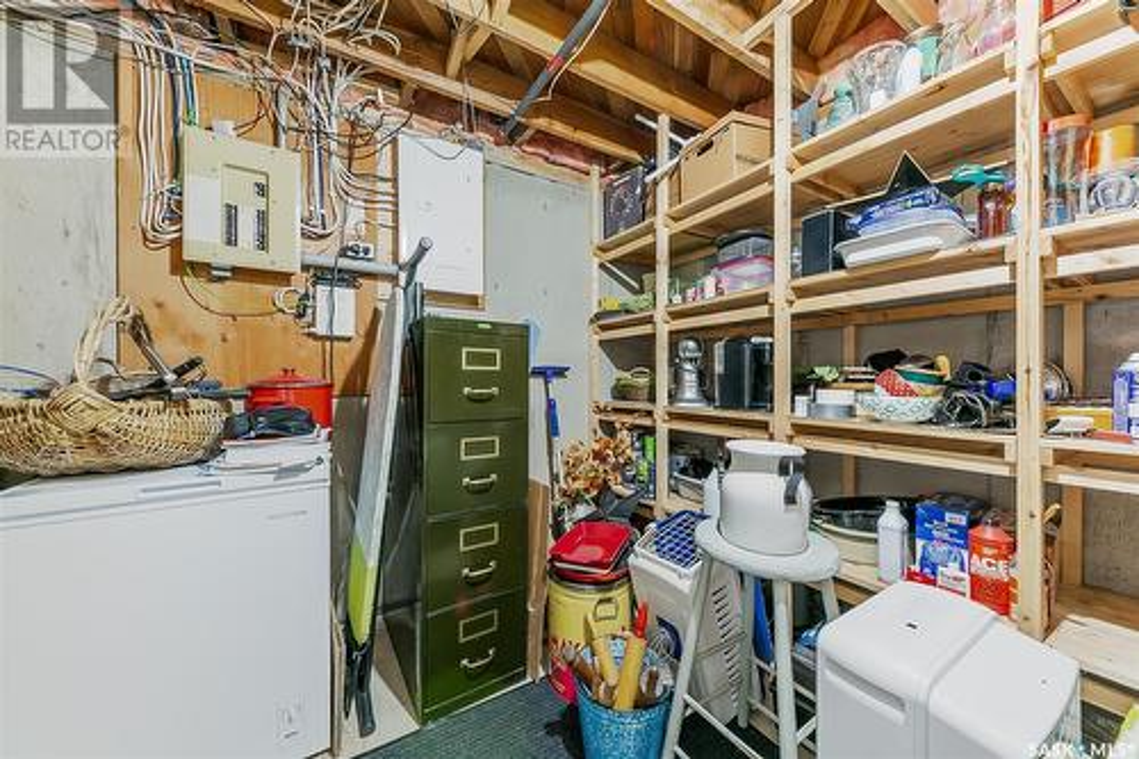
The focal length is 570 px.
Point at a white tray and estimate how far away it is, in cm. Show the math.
Position in the image: (903, 242)
Edge pixels: (839, 254), (969, 231)
Apparent size = √((969 - 839)² + (254 - 231)²) = 132 px
Actual size ≈ 32.5 cm
Depth = focal length × actual size / apparent size = 570 × 32.5 / 132 = 140.3 cm
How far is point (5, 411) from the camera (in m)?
1.235
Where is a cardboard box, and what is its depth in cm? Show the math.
Position in the image: (725, 153)
Edge pixels: (682, 185), (768, 121)
Apparent size = √((768 - 682)² + (185 - 121)²) = 107 px
Actual size ≈ 36.4 cm
Depth = focal length × actual size / apparent size = 570 × 36.4 / 107 = 193.9 cm
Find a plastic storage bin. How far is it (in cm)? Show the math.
Position in the image: (675, 607)
Edge pixels: (659, 523), (732, 714)
Apparent size = √((732 - 659)² + (714 - 523)²) = 204 px
Actual size ≈ 58.4 cm
Depth = focal length × actual size / apparent size = 570 × 58.4 / 204 = 163.2 cm
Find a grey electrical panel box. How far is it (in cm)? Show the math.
Position in the image: (240, 203)
Edge pixels: (199, 128), (276, 270)
Apparent size = √((276 - 199)² + (270 - 128)²) = 162 px
Actual size ≈ 50.7 cm
Depth = focal length × actual size / apparent size = 570 × 50.7 / 162 = 178.4 cm
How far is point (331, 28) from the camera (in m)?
1.809
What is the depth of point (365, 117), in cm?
206.7
